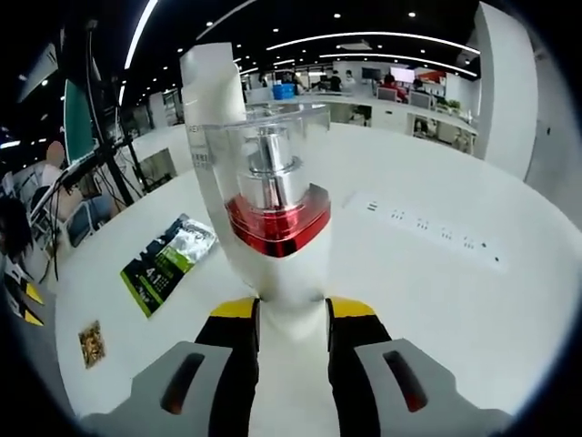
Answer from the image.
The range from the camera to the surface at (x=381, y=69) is 361.1 cm.
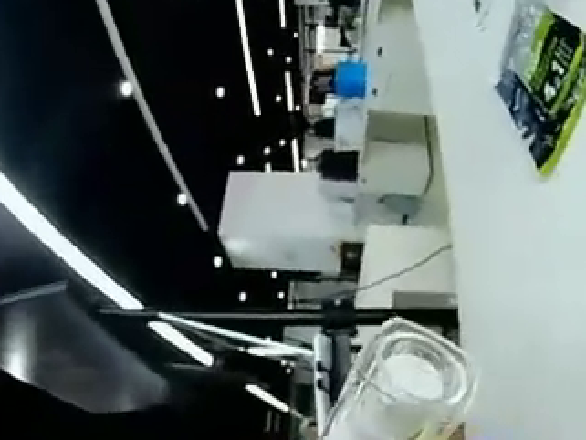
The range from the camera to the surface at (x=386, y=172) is 373.1 cm.
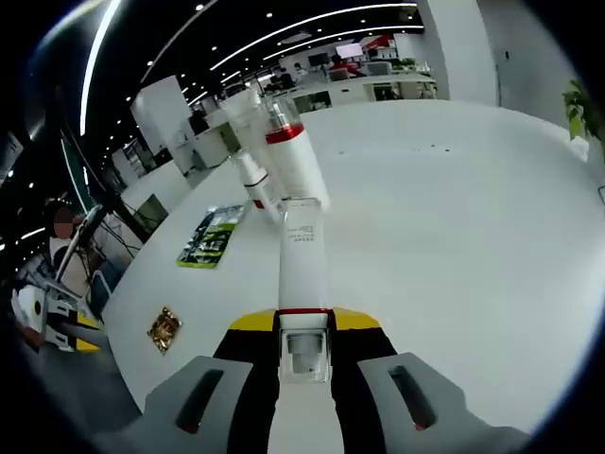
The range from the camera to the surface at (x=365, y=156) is 37.1 cm.
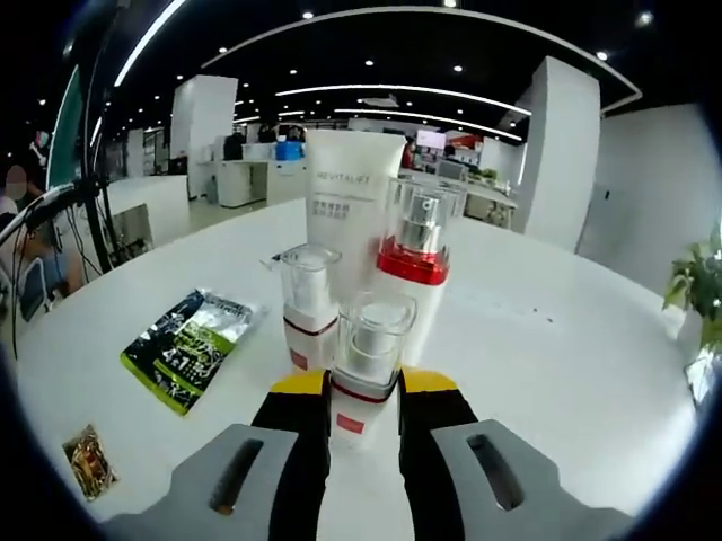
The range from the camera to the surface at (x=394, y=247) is 12.0 cm.
